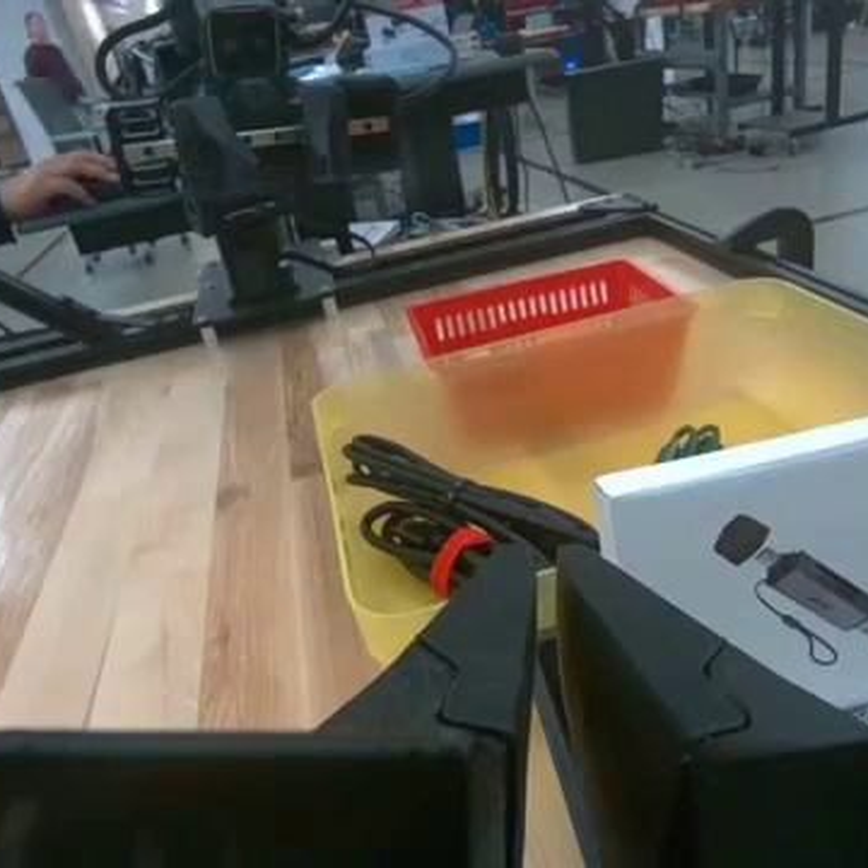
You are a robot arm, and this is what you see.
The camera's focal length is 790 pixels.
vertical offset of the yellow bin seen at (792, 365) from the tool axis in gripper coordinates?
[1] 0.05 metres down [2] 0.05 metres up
1
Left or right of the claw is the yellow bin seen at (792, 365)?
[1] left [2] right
2
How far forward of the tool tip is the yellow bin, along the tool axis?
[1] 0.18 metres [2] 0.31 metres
2
